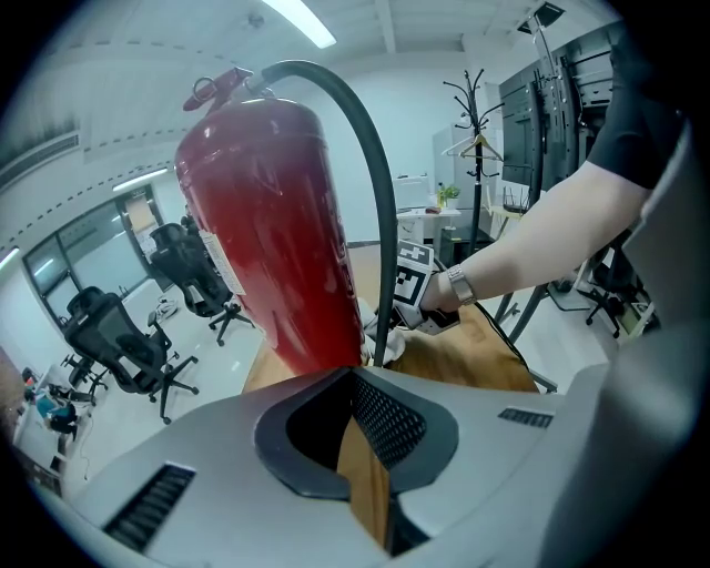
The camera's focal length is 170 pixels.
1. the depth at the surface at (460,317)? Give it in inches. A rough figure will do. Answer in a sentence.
The estimated depth of the surface at (460,317) from the camera is 14 inches.
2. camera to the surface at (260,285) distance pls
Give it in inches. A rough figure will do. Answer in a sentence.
The surface at (260,285) sits 5 inches from the camera.
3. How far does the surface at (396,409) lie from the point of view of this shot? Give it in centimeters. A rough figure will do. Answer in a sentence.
Seen from the camera, the surface at (396,409) lies at a depth of 6 centimeters.
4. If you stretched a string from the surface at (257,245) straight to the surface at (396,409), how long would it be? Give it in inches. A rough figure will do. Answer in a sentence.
In the real scene, the surface at (257,245) and the surface at (396,409) are separated by 5 inches, point to point.
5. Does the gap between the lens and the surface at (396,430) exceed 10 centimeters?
no
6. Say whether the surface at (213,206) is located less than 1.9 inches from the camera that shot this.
no
